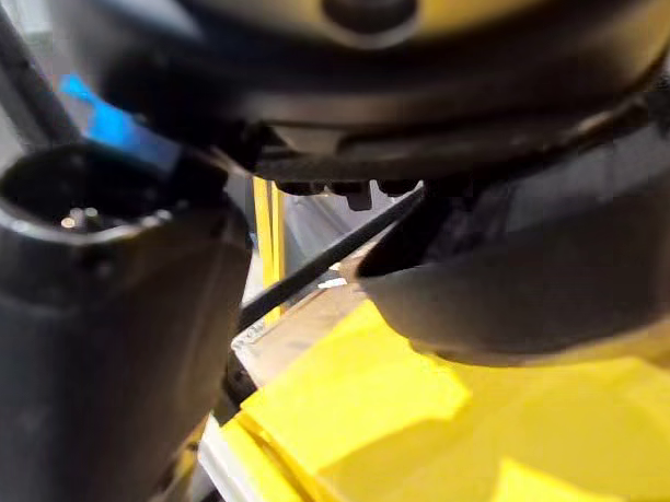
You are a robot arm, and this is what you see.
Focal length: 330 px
What's the depth of the spot at pixel (596,377) in this frame? Roughly is fine. Say it as you would aloud.
three inches
Compare the depth of the spot at pixel (632,336) and the spot at pixel (636,173). Which is farther?
the spot at pixel (636,173)
How far away from the viewer does the spot at pixel (400,486) sit? Roughly is fine. Say it as you would aloud.
three inches
I want to know how far the spot at pixel (632,336) is from the spot at pixel (662,431). Roughly is fine. Say it as you would aloud.
one inch
